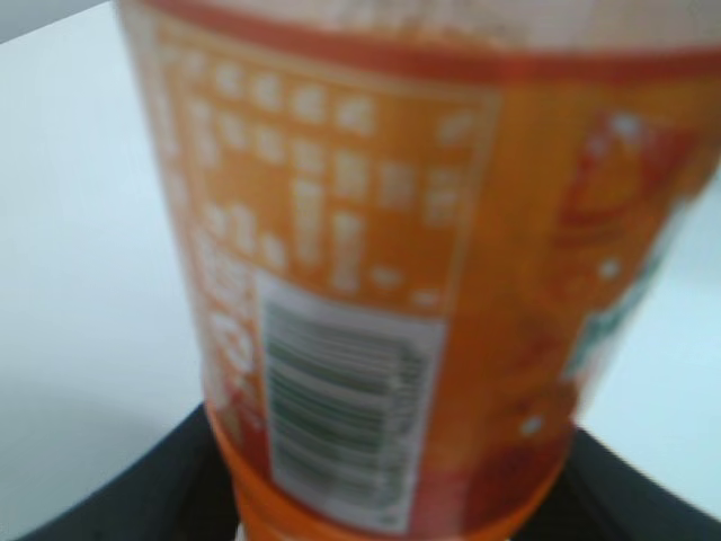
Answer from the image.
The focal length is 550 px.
(1) Say the depth of the spot at pixel (695, 313). (in millimeters)
Solution: 227 millimeters
(2) Camera distance of the spot at pixel (18, 89) in millimeters?
Solution: 289 millimeters
(3) what depth is the spot at pixel (34, 89) at
(in millimeters)
Solution: 291 millimeters
